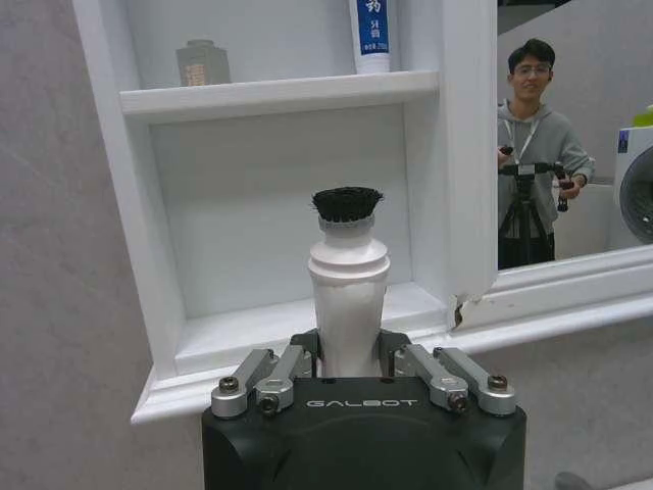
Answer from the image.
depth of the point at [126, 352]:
431 millimetres
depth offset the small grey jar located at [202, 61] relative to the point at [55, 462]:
-107 millimetres
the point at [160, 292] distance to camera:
335 millimetres
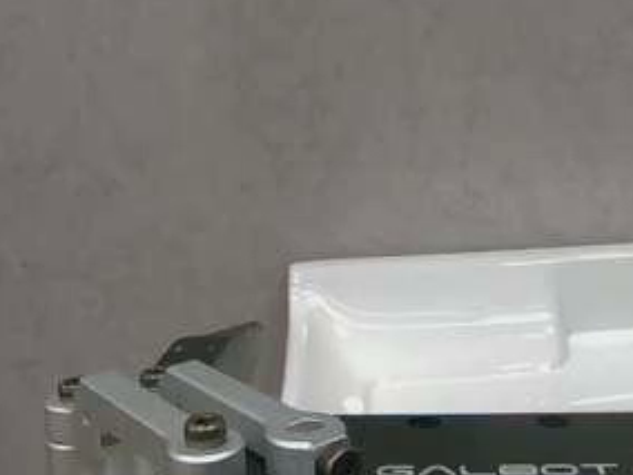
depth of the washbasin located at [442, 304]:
697 millimetres
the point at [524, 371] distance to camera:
670 millimetres
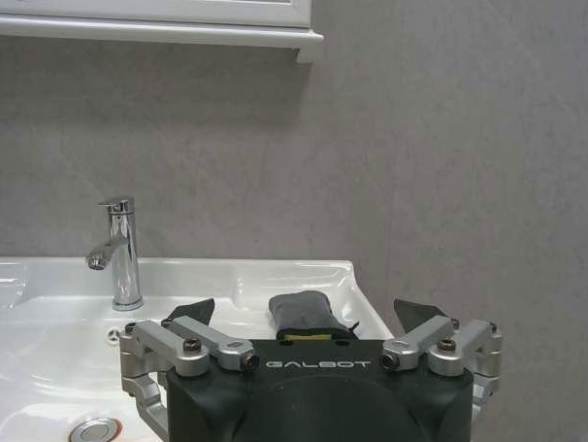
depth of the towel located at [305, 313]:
538 millimetres
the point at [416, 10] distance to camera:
678 millimetres
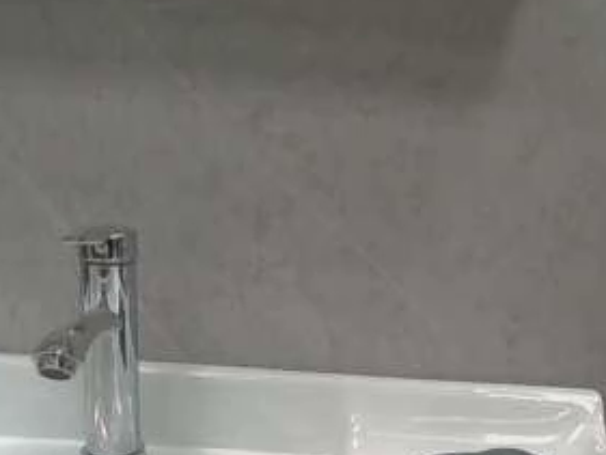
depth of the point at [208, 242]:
743 millimetres
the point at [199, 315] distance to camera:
749 millimetres
